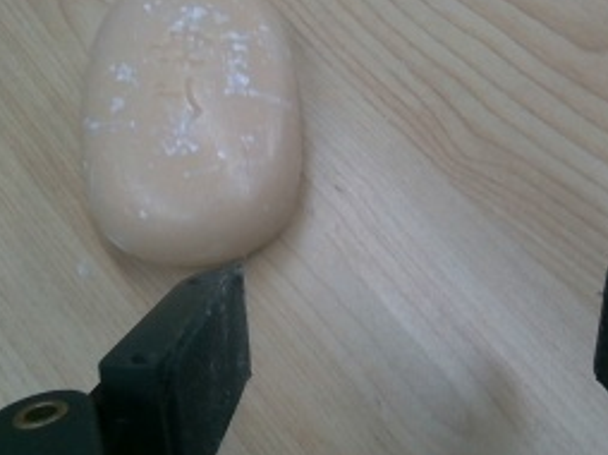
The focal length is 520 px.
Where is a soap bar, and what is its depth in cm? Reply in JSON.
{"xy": [190, 94], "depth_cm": 13.1}
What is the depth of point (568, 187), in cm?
15.7
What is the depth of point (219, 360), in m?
0.082
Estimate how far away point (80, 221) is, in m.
0.147
